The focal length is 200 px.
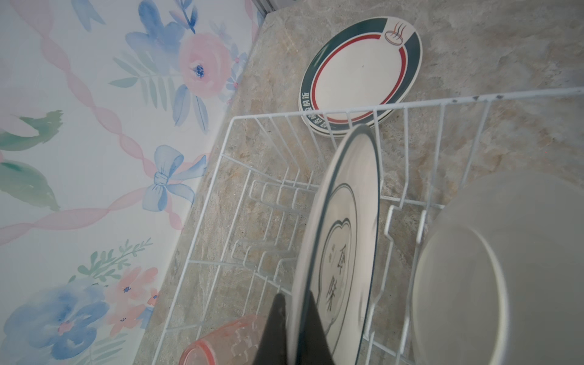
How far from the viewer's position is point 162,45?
42.0 centimetres

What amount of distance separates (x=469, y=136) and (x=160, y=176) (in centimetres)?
54.9

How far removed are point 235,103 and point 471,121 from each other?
0.46 meters

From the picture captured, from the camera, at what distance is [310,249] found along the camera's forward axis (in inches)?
3.04

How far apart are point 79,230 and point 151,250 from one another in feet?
0.45

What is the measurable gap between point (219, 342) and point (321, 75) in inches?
15.57

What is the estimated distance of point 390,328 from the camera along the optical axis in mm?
230

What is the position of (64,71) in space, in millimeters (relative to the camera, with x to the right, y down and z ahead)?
(-357, -175, 328)

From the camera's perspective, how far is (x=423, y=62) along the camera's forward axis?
0.29 metres

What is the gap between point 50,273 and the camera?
1.175 feet

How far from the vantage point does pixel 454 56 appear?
26.8cm

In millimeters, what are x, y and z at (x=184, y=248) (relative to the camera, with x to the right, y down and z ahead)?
(-235, 132, 468)

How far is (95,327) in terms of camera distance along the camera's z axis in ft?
1.38

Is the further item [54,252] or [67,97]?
[54,252]

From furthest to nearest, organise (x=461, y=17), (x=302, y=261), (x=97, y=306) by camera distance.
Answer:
(x=97, y=306), (x=461, y=17), (x=302, y=261)

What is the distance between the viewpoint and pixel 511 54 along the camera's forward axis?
23.5cm

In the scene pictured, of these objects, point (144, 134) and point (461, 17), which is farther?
point (144, 134)
